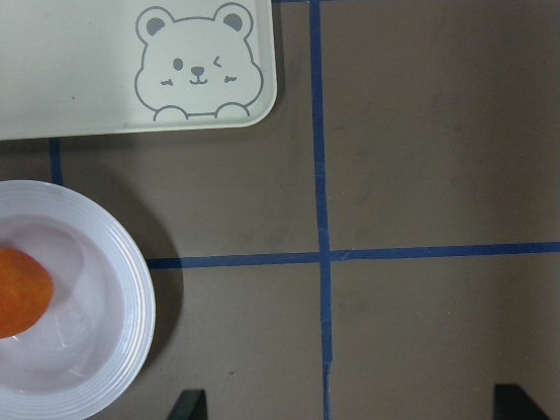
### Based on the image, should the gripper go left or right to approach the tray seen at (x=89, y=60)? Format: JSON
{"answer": "left"}

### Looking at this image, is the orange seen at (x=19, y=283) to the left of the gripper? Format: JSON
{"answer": true}

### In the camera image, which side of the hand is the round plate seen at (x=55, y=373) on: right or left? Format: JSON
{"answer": "left"}

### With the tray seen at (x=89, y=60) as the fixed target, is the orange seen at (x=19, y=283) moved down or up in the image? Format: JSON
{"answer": "up"}

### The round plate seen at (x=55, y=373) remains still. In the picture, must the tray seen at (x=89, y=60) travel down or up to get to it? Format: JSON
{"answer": "down"}

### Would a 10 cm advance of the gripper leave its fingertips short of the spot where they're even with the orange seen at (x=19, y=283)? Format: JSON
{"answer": true}

